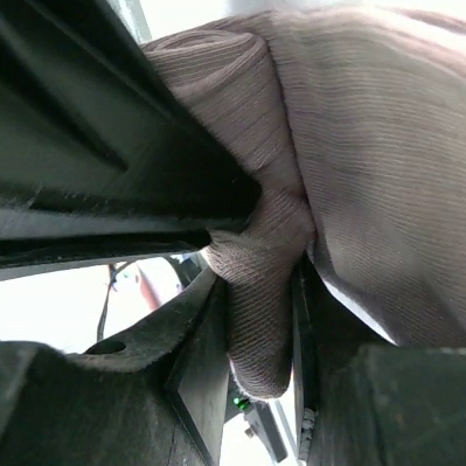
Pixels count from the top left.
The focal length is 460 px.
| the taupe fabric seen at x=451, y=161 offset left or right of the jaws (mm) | right by 36 |
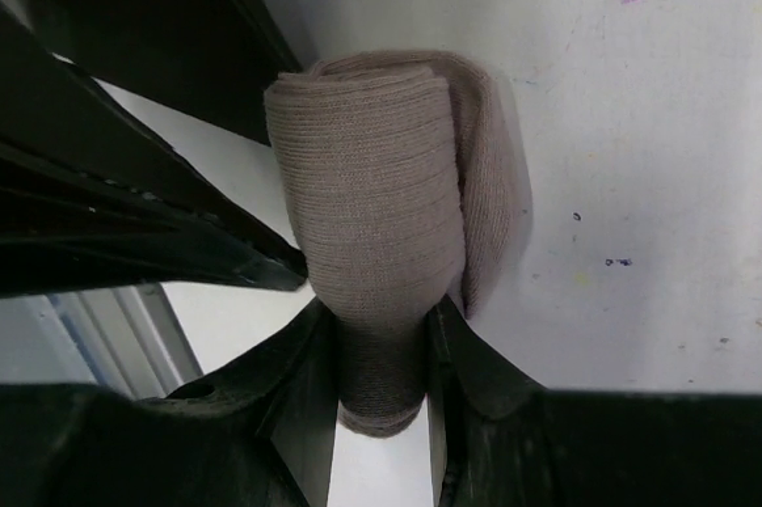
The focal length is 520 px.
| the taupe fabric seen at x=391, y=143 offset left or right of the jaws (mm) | right by 3 |
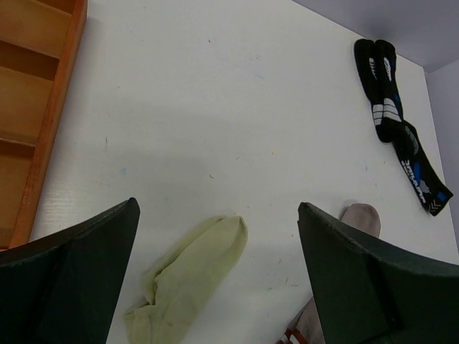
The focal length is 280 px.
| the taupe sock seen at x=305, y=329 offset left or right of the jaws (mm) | right by 108 |
